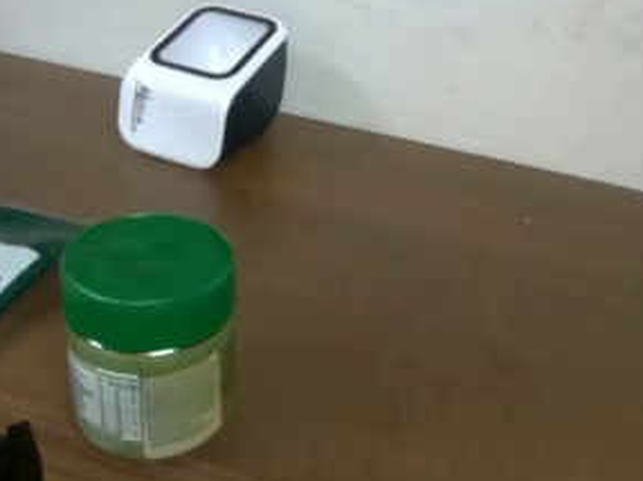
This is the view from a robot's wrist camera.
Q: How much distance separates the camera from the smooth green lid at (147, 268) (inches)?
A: 10.9 inches
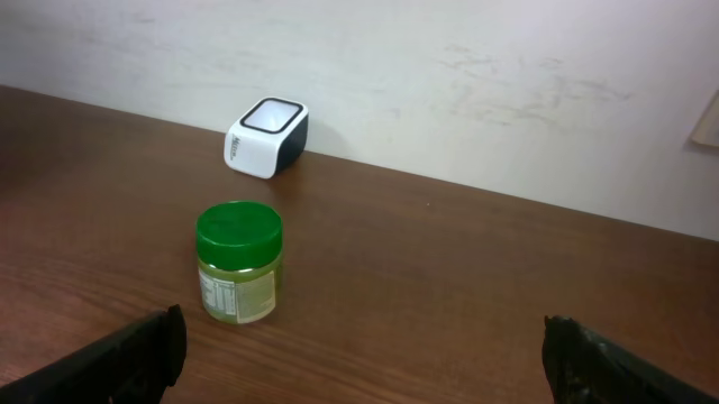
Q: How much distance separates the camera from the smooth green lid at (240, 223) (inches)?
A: 11.2 inches
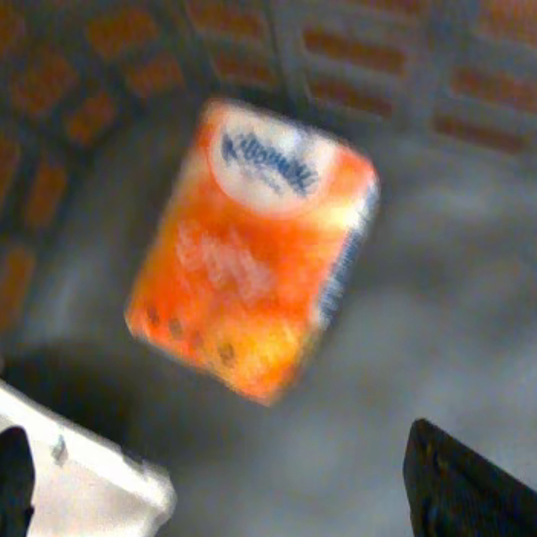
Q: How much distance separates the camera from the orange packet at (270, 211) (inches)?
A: 5.4 inches
